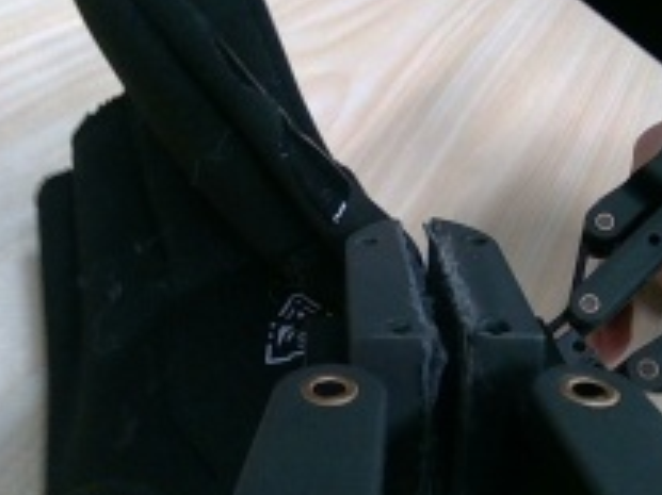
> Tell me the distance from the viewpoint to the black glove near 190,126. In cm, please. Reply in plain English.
Seen from the camera, the black glove near 190,126 lies at a depth of 14.2 centimeters.
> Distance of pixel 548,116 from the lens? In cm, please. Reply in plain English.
The distance from the camera to pixel 548,116 is 32.3 centimeters.
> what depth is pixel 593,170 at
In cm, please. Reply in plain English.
The camera sees pixel 593,170 at a depth of 31.3 centimeters.
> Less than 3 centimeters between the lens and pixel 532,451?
no
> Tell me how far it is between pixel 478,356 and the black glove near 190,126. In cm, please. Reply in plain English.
The segment joining pixel 478,356 and the black glove near 190,126 has a length of 8.5 centimeters.
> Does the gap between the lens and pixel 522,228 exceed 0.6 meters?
no
